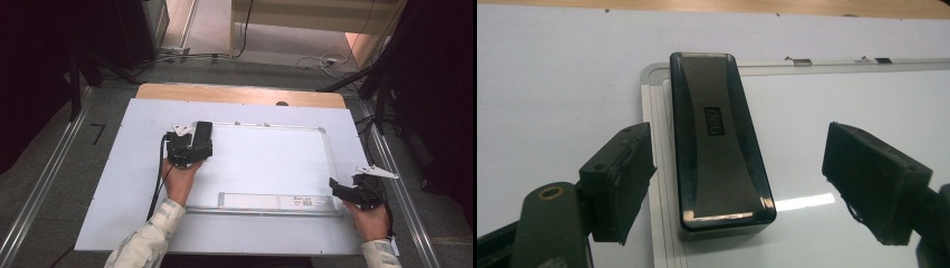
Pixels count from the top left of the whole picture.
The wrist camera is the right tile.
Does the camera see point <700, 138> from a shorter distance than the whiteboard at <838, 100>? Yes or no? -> yes
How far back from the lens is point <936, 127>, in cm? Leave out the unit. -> 22.4
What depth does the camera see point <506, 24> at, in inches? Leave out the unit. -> 8.6
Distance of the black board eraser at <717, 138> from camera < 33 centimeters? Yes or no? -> yes
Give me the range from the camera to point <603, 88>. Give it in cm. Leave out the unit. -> 19.5
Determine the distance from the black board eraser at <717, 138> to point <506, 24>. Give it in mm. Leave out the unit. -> 228
